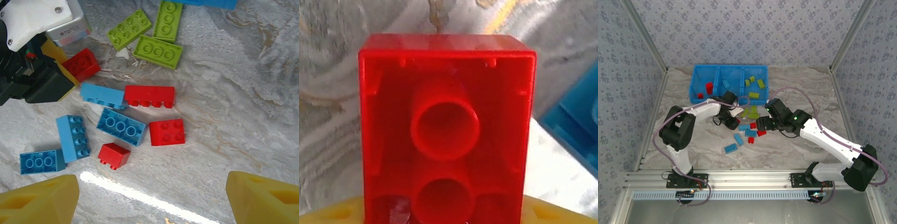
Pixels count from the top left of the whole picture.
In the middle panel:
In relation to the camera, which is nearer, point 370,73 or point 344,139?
point 370,73

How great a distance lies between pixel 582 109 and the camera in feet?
0.33

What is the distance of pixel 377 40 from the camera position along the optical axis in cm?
7.2

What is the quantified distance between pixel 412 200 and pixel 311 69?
0.04 meters

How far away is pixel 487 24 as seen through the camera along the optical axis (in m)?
0.09

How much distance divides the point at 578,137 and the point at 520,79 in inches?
1.35

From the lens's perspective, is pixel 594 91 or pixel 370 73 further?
pixel 594 91

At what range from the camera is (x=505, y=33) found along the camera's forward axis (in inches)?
3.68

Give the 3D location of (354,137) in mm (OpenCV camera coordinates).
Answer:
(-24, 7, 97)

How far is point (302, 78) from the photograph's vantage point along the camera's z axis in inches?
3.50

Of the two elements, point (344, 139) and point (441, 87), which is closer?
point (441, 87)

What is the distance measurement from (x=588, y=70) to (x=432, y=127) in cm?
4.9

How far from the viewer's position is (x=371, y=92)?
67 mm

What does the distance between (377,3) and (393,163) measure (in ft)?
0.12

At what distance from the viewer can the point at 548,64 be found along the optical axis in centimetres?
9.9

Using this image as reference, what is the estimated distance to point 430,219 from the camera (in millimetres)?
76

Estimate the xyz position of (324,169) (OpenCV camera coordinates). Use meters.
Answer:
(-0.033, 0.015, 0.098)
